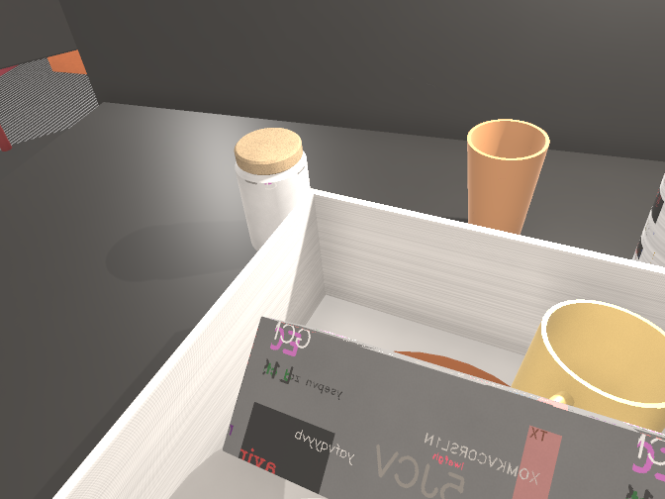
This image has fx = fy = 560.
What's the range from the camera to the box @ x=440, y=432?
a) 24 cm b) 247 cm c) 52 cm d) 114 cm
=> a)
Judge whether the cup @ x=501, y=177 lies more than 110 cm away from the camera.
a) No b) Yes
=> a)
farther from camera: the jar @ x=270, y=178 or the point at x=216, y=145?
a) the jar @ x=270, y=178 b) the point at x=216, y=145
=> b)
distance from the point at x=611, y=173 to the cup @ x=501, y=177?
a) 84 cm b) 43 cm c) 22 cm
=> c)
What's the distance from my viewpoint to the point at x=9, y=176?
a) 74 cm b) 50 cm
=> a)
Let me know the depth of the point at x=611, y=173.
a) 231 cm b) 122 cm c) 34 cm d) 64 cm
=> d)
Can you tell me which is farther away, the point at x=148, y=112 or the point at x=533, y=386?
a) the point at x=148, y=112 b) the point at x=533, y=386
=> a)
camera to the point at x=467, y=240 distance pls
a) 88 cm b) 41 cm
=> b)
